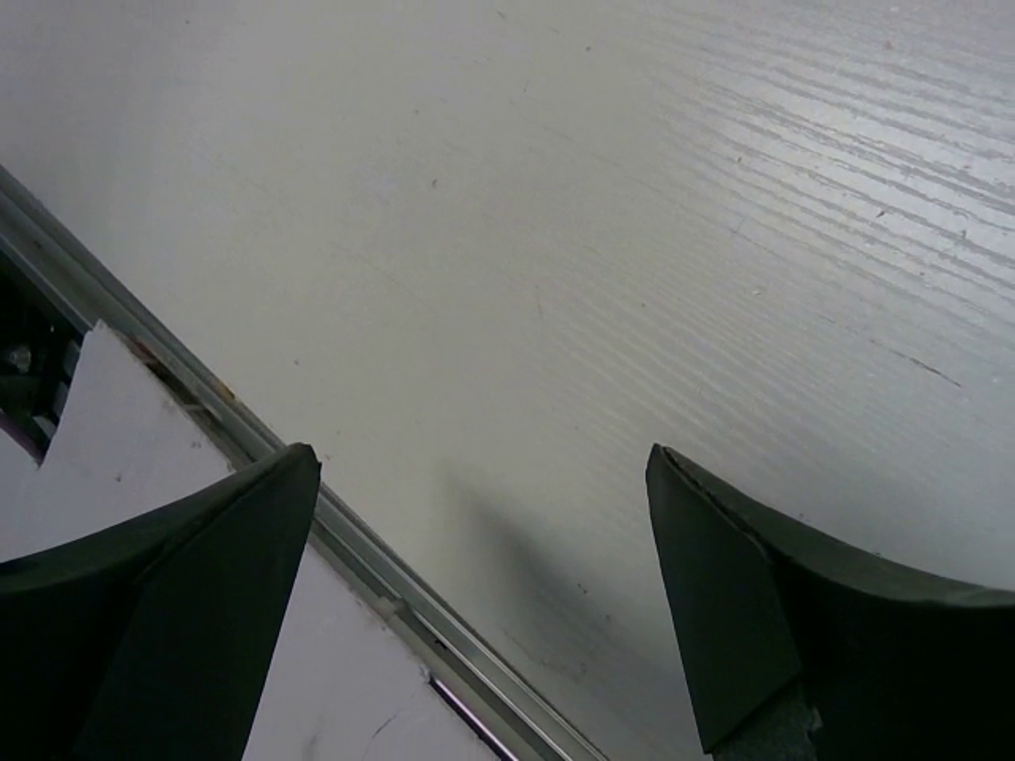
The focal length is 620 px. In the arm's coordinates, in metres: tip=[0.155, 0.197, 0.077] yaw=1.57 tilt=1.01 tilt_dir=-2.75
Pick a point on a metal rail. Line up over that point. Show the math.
Metal rail: at (51, 257)
Spot straight below the gripper: (590, 443)
Offset right in the image ≈ -0.377 m
Offset up in the image ≈ 0.102 m
Image right, in the arm's axes = (cos(yaw), sin(yaw)) = (cos(1.57), sin(1.57)) = (0.001, 1.000)
Image up, in the arm's axes = (-sin(yaw), cos(yaw)) = (-1.000, 0.001)
Move = offset right × image right + offset up × image up = -0.377 × (0.001, 1.000) + 0.102 × (-1.000, 0.001) = (-0.102, -0.377) m
New position = tip + move = (0.155, 0.197) + (-0.102, -0.377) = (0.053, -0.180) m
Length of the move = √((-0.102)² + (-0.377)²) = 0.391 m
Lined up already (within 0.02 m)? 0.391 ≥ 0.02, so no
